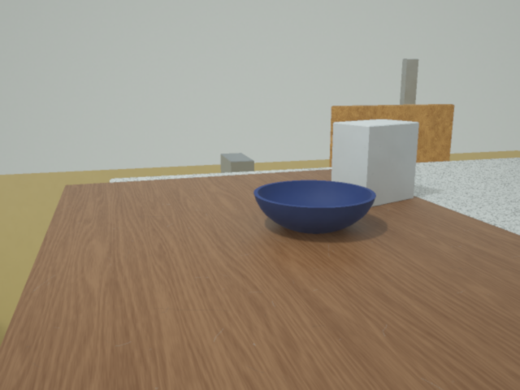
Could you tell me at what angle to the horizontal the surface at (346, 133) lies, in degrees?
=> About 90 deg
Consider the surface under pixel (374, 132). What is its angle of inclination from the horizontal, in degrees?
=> About 90 deg
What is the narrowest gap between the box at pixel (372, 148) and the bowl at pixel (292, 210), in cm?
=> About 2.6 cm
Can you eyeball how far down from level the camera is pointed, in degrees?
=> About 13 deg
